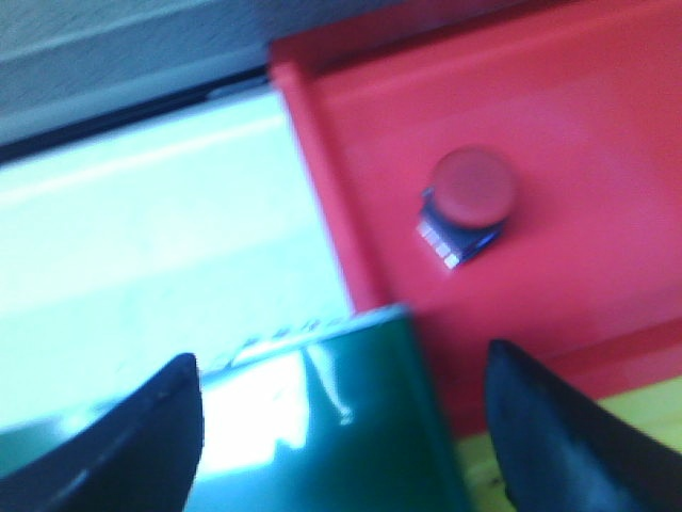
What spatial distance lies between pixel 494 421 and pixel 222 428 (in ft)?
0.456

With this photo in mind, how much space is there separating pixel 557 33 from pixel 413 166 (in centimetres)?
12.8

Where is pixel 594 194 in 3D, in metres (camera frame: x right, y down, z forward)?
(0.147, -0.028, 0.303)

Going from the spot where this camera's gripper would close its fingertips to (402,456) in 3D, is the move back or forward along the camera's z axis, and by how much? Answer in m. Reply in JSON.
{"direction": "forward", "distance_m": 0.093}

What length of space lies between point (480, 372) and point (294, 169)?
0.529ft

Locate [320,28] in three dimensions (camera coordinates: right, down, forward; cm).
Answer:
(-1.0, -12.1, 29.8)

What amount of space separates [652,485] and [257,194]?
283mm

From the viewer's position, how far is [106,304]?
31.3 centimetres

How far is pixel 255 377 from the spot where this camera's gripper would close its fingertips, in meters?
0.114

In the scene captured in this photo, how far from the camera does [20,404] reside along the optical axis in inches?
11.80

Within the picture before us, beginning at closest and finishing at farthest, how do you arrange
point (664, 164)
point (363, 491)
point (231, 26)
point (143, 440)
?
point (143, 440)
point (363, 491)
point (231, 26)
point (664, 164)

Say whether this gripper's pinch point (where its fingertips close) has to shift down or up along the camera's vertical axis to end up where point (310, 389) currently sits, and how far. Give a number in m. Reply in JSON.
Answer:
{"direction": "down", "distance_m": 0.029}

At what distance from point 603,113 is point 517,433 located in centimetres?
27.5

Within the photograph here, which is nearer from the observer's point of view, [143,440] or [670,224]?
[143,440]

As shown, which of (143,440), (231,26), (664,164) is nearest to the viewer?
(143,440)

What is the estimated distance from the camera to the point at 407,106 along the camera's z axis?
1.084 ft

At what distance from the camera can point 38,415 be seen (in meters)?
0.297

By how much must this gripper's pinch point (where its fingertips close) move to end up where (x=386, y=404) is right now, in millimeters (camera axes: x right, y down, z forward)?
(17, 34, 98)

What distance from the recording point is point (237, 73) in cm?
32.8

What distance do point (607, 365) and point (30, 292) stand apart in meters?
0.322

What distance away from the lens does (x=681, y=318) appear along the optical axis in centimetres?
27.7

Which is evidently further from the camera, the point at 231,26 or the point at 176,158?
the point at 176,158

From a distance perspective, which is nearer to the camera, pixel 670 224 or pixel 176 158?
pixel 670 224

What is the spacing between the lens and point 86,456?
75 mm

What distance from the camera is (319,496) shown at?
0.207m

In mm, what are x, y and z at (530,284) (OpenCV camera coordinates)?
(106, 22, 291)

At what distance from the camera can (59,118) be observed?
32.0 centimetres
